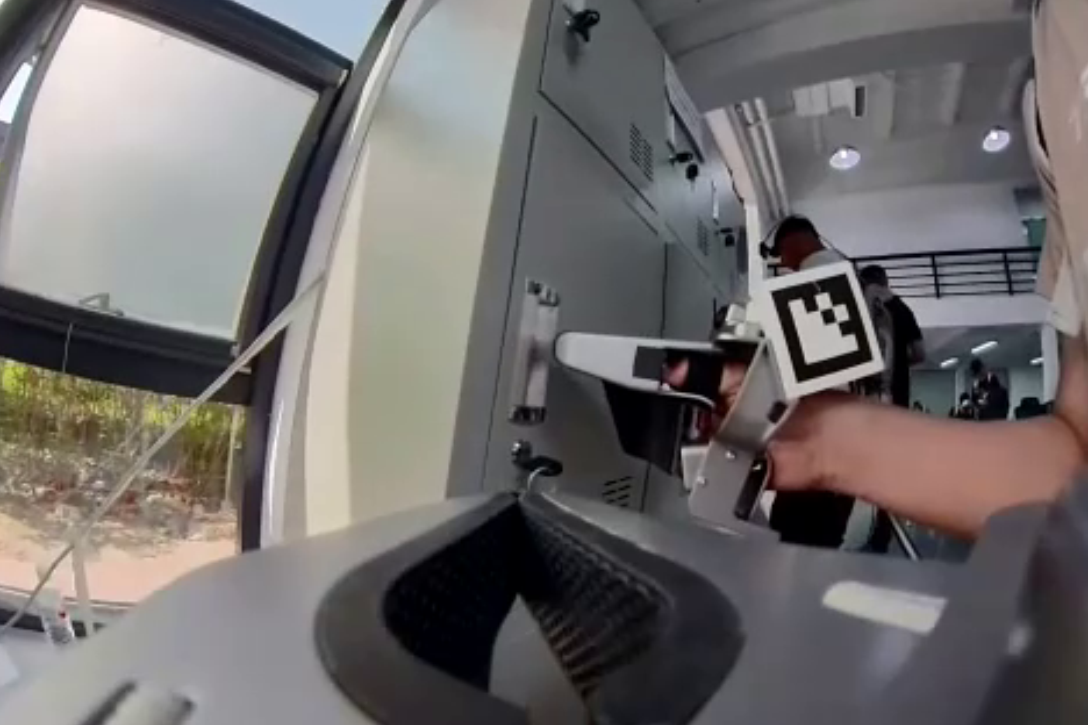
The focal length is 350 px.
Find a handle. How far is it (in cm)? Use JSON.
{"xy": [535, 349], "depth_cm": 26.6}
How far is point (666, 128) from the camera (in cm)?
52.4
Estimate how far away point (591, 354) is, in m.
0.221
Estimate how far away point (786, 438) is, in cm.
17.4
